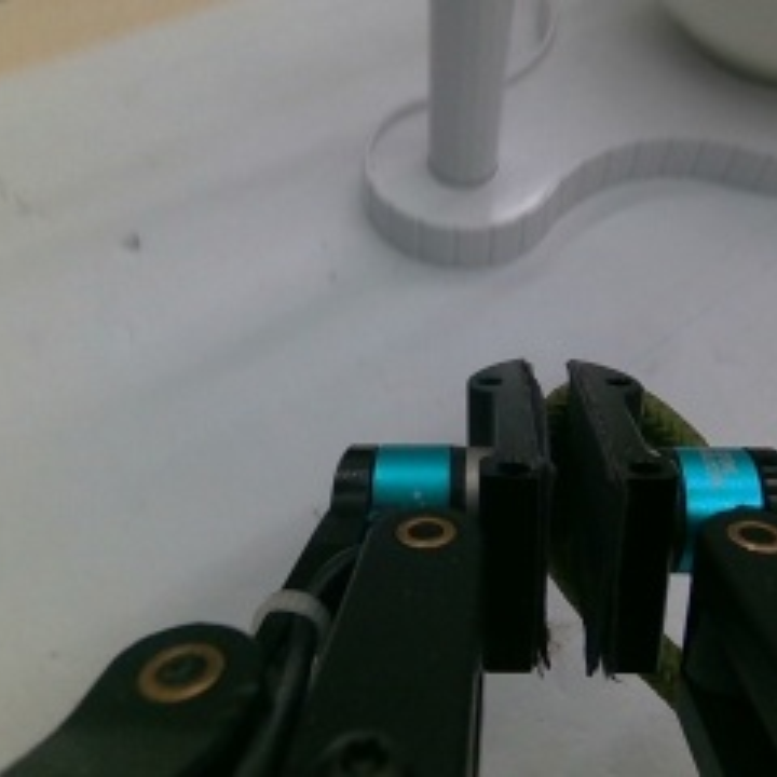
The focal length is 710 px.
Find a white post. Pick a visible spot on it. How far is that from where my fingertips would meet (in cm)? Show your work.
Where the fingertips would meet: at (539, 435), depth ≈ 11.4 cm
White post: at (467, 121), depth ≈ 18.6 cm
Ahead = object depth - fingertip depth = 18.6 - 11.4 = 7.2 cm
Right of the fingertips ≈ -1.3 cm
Down from the fingertips ≈ -7.8 cm
Distance = √(ahead² + right² + down²) = √(7.2² + (-1.3)² + (-7.8)²) = 10.7 cm
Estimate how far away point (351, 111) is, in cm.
23.5
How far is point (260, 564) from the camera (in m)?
0.157
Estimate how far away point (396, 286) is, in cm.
19.9
